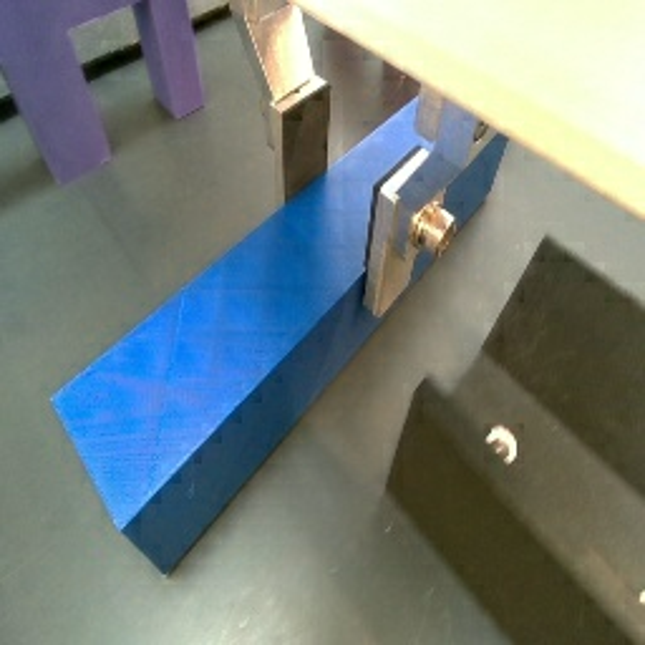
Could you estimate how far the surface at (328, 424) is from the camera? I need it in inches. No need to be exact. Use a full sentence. From the viewpoint of this photo, the surface at (328, 424) is 6 in away.
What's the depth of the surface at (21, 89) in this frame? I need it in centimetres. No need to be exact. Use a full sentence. From the viewpoint of this photo, the surface at (21, 89) is 18 cm away.
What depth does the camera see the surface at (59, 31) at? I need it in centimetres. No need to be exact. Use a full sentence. The z-distance from the camera to the surface at (59, 31) is 18 cm.
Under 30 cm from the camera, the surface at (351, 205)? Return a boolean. true
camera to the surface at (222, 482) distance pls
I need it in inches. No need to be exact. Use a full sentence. In camera coordinates, the surface at (222, 482) has a depth of 5 in.
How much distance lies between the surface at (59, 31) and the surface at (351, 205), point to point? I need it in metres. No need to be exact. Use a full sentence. As the crow flies, the surface at (59, 31) to the surface at (351, 205) is 0.15 m.
